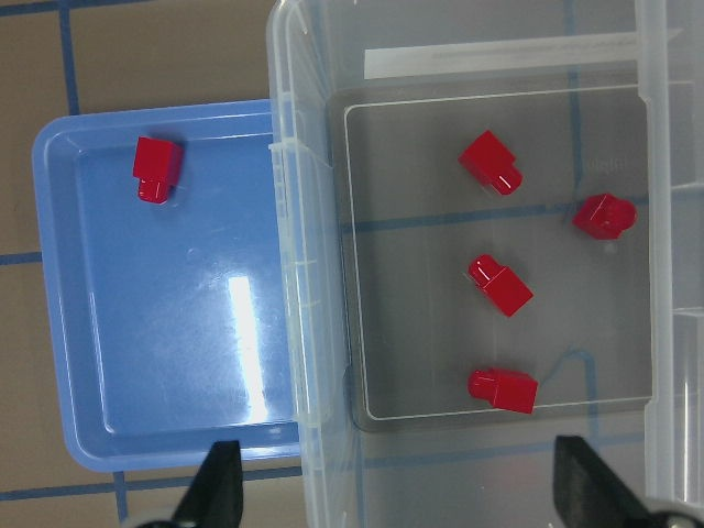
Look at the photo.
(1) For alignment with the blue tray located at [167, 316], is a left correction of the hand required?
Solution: Yes
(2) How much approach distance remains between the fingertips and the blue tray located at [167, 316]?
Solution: 13.3 inches from the fingertips.
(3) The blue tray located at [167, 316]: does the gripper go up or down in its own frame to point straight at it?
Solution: The gripper should go down.
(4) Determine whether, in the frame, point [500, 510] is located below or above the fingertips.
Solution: In the frame, point [500, 510] is below the fingertips.
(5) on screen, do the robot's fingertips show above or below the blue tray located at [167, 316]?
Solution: The robot's fingertips appear below the blue tray located at [167, 316] in the shot.
